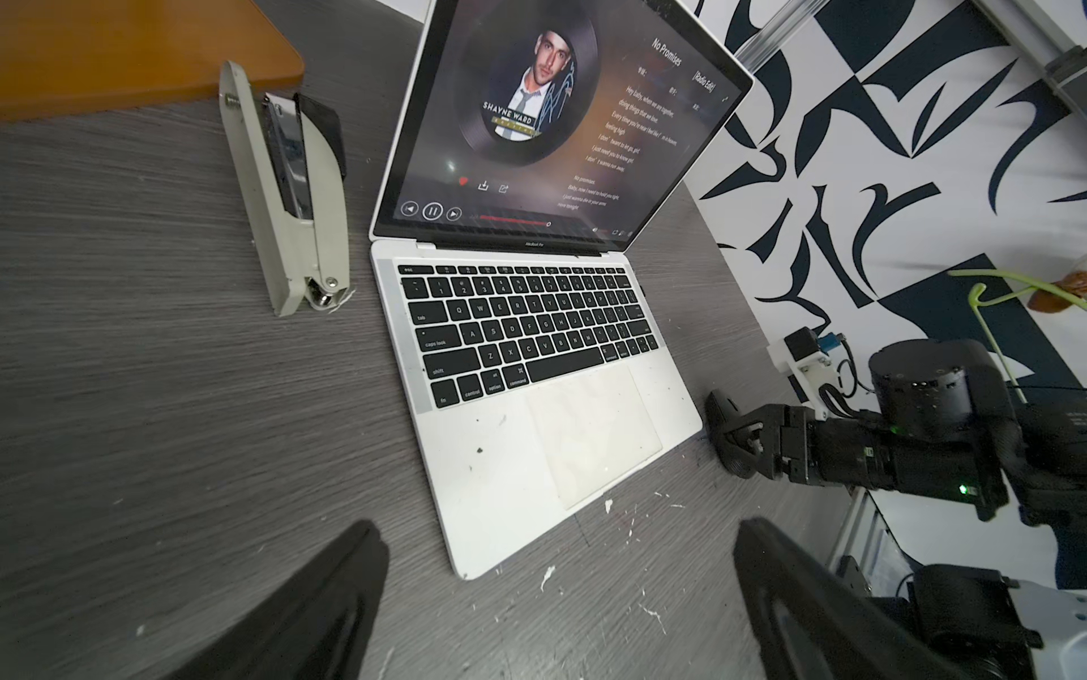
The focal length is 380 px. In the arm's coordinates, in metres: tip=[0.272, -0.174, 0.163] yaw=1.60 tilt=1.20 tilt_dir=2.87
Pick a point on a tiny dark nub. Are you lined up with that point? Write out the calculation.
Tiny dark nub: at (642, 292)
Where the gripper would land, going straight down: (380, 582)
Gap right in the image ≈ 0.240 m
Gap up in the image ≈ 0.296 m
Image right, in the arm's axes = (cos(yaw), sin(yaw)) = (cos(1.60), sin(1.60)) = (-0.029, 1.000)
Image up, in the arm's axes = (-sin(yaw), cos(yaw)) = (-1.000, -0.029)
Move = gap right * image right + gap up * image up = 0.240 * (-0.029, 1.000) + 0.296 * (-1.000, -0.029) = (-0.303, 0.231) m
Goal = tip + move = (0.272, -0.174) + (-0.303, 0.231) = (-0.031, 0.057) m
Distance to move = sqrt((-0.303)^2 + 0.231^2) = 0.381 m
Lined up (within 0.02 m)? 0.381 >= 0.02, so no
